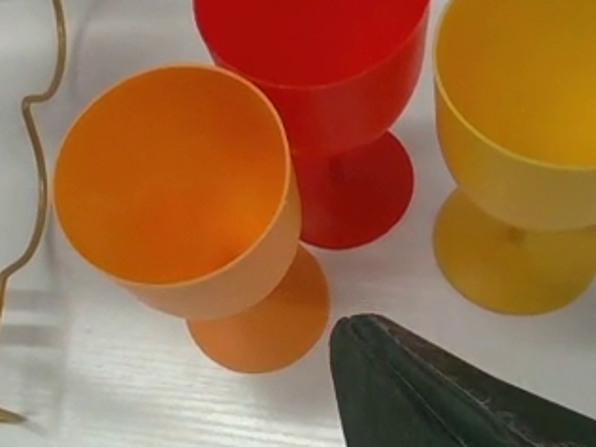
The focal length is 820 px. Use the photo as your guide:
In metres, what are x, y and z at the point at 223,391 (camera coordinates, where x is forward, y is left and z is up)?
(0.412, 0.038, -0.085)

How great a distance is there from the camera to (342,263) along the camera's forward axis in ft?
1.408

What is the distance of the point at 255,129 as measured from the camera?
11.87 inches

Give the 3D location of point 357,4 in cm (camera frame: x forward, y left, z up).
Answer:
(32.0, -2.1, 8.3)

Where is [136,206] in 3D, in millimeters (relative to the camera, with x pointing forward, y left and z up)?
(320, 64, 7)

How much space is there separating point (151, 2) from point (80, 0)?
0.050 m

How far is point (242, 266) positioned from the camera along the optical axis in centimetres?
27.0

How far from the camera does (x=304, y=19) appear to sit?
32.5 centimetres

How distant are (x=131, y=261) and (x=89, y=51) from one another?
0.776 feet

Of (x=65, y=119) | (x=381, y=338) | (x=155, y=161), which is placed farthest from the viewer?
(x=65, y=119)

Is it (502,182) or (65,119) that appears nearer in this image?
(502,182)

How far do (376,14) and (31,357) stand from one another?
0.259m

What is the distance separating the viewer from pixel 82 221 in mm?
288

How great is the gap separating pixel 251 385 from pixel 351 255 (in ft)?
0.275

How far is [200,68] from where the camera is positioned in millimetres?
286

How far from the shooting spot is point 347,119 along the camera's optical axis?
30.0 cm

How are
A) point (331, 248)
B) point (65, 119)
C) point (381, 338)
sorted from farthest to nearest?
point (65, 119), point (331, 248), point (381, 338)

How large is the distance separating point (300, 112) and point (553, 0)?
0.304 feet

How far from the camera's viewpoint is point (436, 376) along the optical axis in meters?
0.112

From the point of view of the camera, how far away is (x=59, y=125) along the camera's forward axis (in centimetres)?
48.0

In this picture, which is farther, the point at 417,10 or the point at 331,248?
the point at 331,248

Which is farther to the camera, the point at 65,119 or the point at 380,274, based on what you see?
the point at 65,119

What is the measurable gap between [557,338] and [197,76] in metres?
0.217
